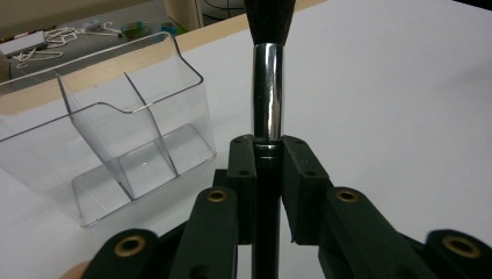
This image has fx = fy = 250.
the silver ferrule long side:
3.2 cm
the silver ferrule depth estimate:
8.1 cm
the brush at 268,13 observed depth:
8.6 cm
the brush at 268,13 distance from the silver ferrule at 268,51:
1.6 cm
